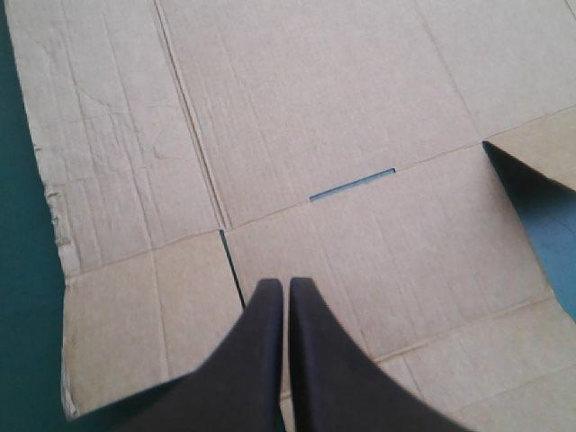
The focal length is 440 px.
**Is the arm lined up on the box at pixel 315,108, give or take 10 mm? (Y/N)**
N.

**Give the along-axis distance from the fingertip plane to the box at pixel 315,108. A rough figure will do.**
18 cm.

